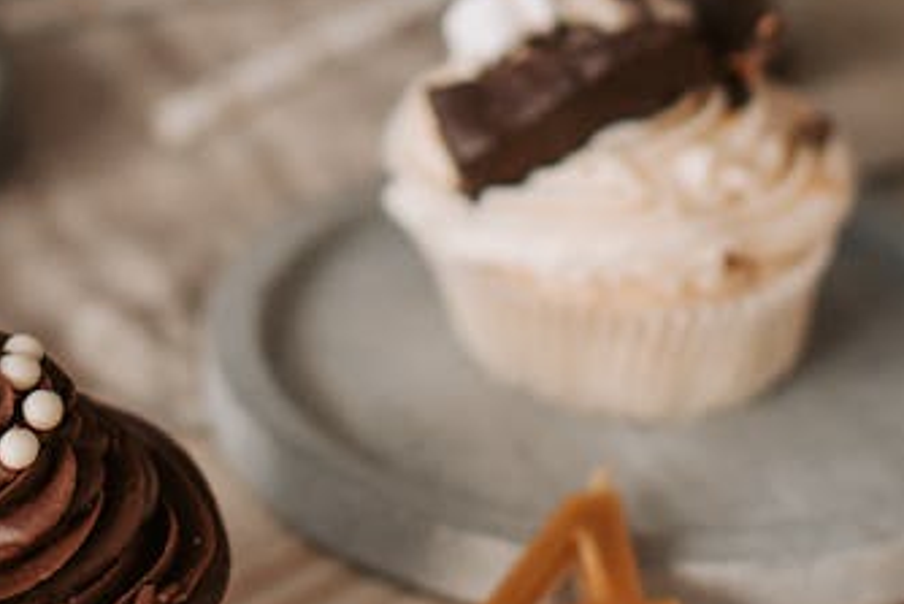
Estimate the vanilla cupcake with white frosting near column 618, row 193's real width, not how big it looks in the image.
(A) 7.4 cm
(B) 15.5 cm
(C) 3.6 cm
(A) 7.4 cm
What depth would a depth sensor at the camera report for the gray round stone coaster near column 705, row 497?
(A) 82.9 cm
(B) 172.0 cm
(A) 82.9 cm
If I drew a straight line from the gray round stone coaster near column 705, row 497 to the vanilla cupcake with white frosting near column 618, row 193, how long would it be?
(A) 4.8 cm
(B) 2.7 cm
(A) 4.8 cm
